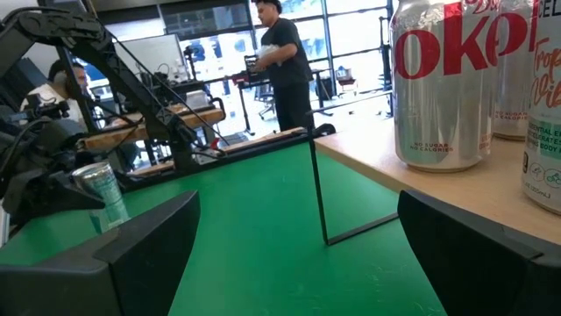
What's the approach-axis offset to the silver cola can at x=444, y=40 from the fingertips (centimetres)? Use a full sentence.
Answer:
The approach-axis offset between the TCP and the silver cola can at x=444, y=40 is 8.5 cm.
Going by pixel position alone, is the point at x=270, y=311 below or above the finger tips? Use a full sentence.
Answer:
The point at x=270, y=311 appears below the finger tips in the picture.
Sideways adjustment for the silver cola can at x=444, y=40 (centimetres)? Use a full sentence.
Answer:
The horizontal offset in the image from the tool tip to the silver cola can at x=444, y=40 is 8.7 cm to the right.
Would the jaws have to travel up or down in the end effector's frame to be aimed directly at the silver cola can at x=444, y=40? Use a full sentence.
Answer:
For pointing at the silver cola can at x=444, y=40, the required vertical shift in gripper coordinates is up.
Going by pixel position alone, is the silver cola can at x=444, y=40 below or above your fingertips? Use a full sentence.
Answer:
In the camera image, the silver cola can at x=444, y=40 is above the fingertips.
